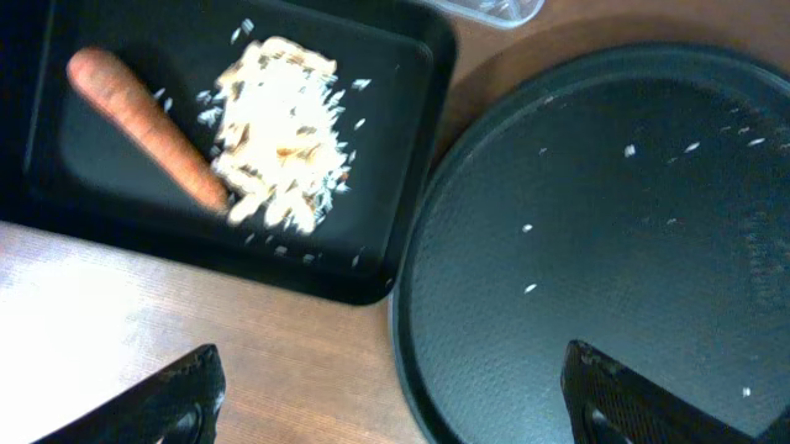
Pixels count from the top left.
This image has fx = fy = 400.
In which lateral direction, left or right, does the carrot at 105,82 sit relative to the gripper?
Left
how much further does the gripper need to advance to be level with the carrot at 105,82
(Unit: millimeters)
About 175 mm
